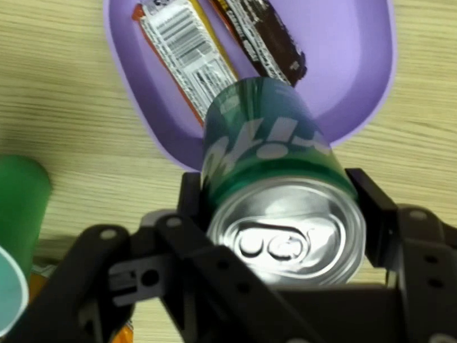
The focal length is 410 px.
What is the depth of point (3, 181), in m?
0.288
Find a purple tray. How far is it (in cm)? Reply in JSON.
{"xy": [342, 24], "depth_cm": 30.3}
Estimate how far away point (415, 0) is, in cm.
29.9
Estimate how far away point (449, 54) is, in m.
0.317
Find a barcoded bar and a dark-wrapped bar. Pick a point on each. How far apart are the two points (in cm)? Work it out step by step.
Barcoded bar: at (190, 46), depth ≈ 27.5 cm
Dark-wrapped bar: at (251, 15), depth ≈ 26.6 cm
Gap across the image ≈ 4.3 cm
Depth gap = 27.5 − 26.6 = 0.9 cm
Total distance = √(gap across the image² + depth gap²) = √(4.3² + 0.9²) = 4.4 cm
